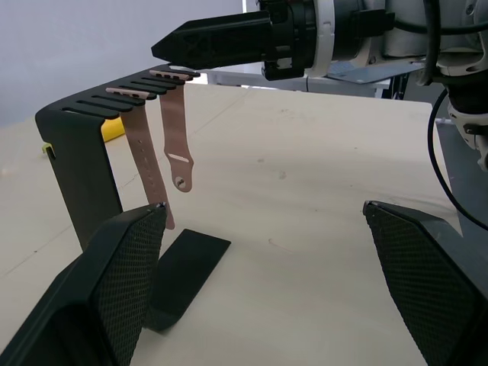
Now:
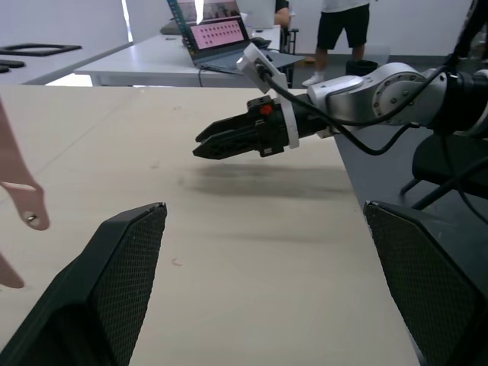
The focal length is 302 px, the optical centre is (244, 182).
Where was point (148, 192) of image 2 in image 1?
[253, 181]
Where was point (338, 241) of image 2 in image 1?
hidden
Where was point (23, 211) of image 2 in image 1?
[175, 176]
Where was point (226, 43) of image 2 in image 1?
hidden
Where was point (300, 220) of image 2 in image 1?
hidden
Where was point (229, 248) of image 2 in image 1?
[321, 240]
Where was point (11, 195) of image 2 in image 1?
[170, 163]
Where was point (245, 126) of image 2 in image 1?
moved
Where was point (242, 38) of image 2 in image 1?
hidden
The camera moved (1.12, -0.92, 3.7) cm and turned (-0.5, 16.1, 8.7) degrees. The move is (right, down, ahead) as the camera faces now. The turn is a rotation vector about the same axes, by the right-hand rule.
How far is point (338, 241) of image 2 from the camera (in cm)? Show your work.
Same point in image 1: hidden, so can't triangulate
Estimated depth: about 26.8 cm
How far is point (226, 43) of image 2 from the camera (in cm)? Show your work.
Same point in image 1: hidden, so can't triangulate
Estimated depth: about 110.0 cm
